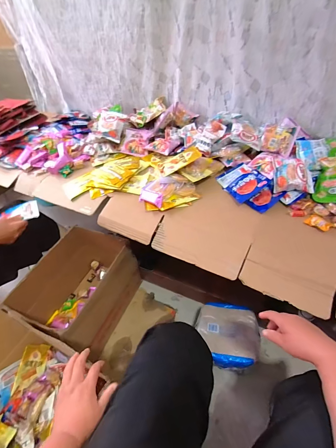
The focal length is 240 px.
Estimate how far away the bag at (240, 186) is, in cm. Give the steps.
Edge pixels: (217, 179), (270, 183)
Physical size ~ 18.4 cm
Size in pixels = sqrt((270 - 217)**2 + (183 - 179)**2) = 53 px
Depth = focal length * physical size / size in pixels = 240 * 18.4 / 53 = 83.3 cm
